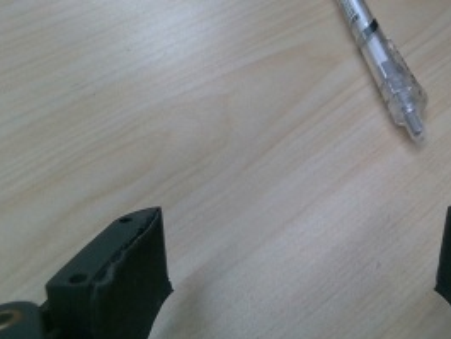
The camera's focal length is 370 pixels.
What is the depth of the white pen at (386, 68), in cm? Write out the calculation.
Real size ~ 1.3 cm
Endpoints: (374, 74), (403, 60)
Size in the image = sqrt((403 - 374)**2 + (74 - 60)**2) = 32 px
Distance = focal length * real size / size in the image = 370 * 1.3 / 32 = 15.0 cm
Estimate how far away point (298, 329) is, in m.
0.117
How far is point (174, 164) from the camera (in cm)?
14.6
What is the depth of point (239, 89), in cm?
16.3
